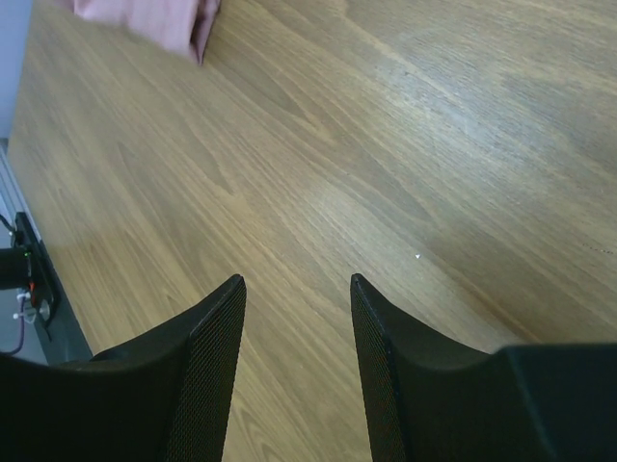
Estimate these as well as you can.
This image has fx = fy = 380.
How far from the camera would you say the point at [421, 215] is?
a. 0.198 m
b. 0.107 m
a
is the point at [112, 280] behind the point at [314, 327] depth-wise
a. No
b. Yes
b
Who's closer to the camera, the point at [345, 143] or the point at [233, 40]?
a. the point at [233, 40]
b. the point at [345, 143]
b
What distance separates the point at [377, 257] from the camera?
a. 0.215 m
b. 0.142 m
a
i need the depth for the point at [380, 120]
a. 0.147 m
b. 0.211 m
b
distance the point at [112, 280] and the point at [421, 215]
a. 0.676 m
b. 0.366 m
b
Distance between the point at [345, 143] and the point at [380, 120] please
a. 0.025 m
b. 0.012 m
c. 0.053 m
a
